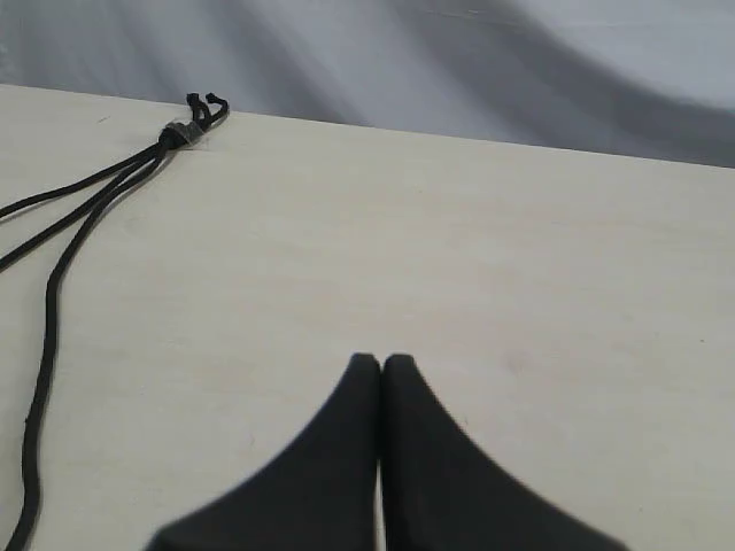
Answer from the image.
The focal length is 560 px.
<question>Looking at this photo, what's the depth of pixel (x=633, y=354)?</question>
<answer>About 389 millimetres</answer>
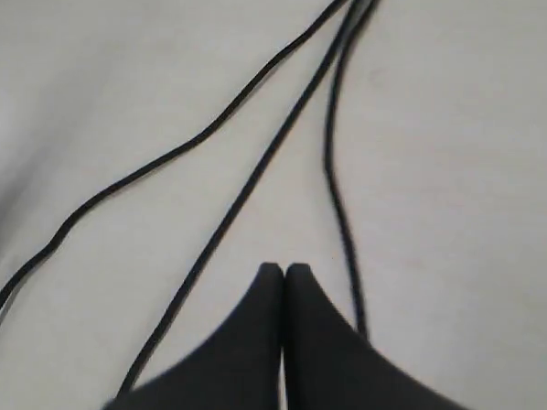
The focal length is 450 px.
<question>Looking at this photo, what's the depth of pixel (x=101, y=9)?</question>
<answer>About 556 millimetres</answer>
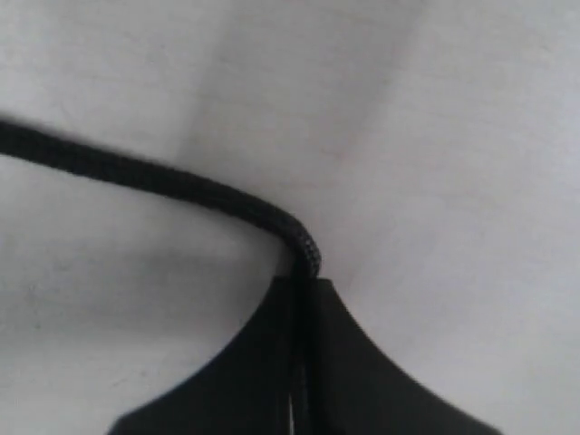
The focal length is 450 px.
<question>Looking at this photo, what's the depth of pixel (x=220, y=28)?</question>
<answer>About 91 millimetres</answer>
